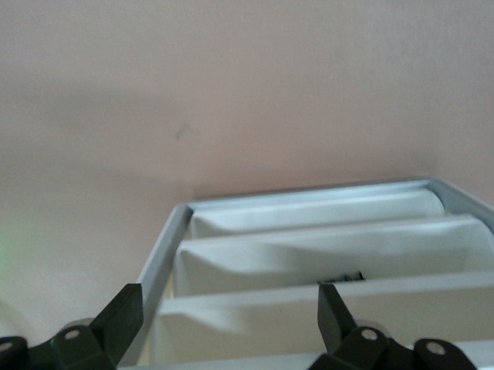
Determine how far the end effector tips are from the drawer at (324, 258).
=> 12.6 cm
